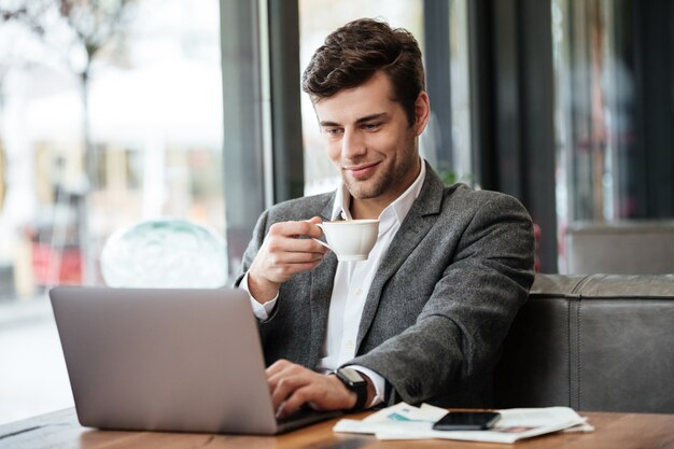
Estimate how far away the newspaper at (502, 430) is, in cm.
238.8
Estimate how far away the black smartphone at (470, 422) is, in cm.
236.6
